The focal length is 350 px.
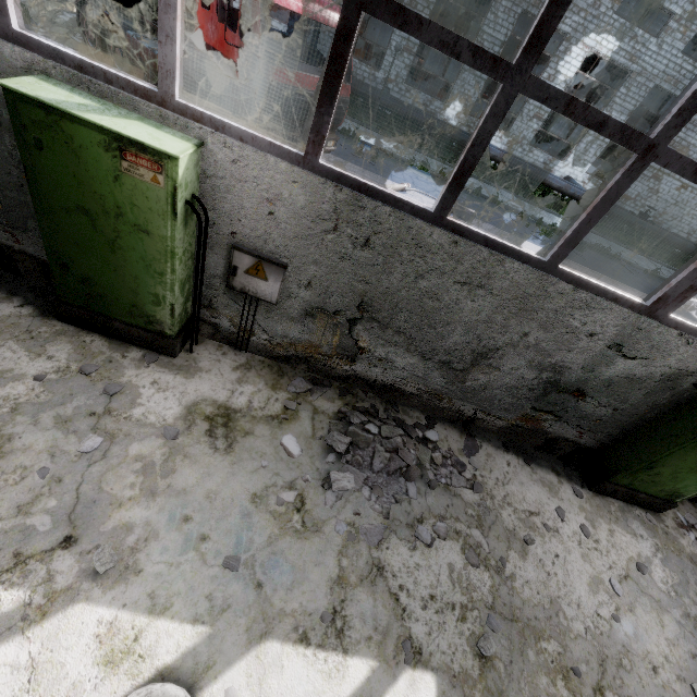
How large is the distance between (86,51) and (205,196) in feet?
41.1

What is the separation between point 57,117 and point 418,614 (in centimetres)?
538

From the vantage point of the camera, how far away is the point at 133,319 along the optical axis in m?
4.09

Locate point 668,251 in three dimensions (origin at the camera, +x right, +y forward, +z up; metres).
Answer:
(21.21, 23.12, 6.47)

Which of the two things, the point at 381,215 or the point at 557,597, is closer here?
the point at 381,215

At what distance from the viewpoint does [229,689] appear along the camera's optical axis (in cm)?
263

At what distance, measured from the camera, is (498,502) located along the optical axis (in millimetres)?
4688

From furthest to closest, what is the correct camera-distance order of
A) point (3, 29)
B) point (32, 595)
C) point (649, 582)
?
point (649, 582) > point (3, 29) > point (32, 595)

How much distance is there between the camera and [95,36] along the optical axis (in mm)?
10148

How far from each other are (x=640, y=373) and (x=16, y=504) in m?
6.72

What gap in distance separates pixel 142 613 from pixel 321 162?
408 cm

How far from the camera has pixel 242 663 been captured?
2.76m

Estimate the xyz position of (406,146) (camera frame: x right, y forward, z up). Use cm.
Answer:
(300, 1792, 1039)

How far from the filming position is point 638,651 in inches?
156

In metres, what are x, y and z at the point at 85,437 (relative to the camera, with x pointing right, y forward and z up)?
(-2.61, 3.46, -0.88)

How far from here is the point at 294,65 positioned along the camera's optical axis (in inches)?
290

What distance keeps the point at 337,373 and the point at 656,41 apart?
27.9m

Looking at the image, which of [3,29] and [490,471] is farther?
[490,471]

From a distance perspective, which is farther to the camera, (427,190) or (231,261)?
(427,190)

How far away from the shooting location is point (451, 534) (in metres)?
4.14

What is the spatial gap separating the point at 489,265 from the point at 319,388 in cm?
269

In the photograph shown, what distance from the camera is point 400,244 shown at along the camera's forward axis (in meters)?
3.61

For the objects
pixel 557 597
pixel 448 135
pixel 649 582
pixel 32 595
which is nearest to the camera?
pixel 32 595
